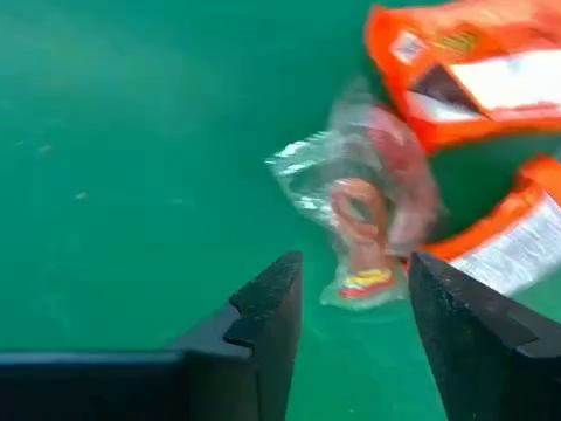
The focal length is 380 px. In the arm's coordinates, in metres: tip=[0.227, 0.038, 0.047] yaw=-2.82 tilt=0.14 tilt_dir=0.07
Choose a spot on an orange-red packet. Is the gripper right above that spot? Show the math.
Orange-red packet: pixel (497, 66)
Spot straight below the gripper: (370, 218)
Gap right in the picture ≈ 0.039 m
Gap up in the picture ≈ 0.058 m
Picture right, in the arm's axes = (cos(yaw), sin(yaw)) = (cos(-2.82), sin(-2.82)) = (-0.949, -0.316)
Picture up, in the arm's axes = (-sin(yaw), cos(yaw)) = (0.316, -0.949)
Move = gap right × picture right + gap up × picture up = 0.039 × (-0.949, -0.316) + 0.058 × (0.316, -0.949) = (-0.019, -0.067) m
New position = tip + move = (0.227, 0.038) + (-0.019, -0.067) = (0.208, -0.029) m
Length of the move = √((-0.019)² + (-0.067)²) = 0.070 m
Lined up (within 0.02 m)? 0.070 ≥ 0.02, so no
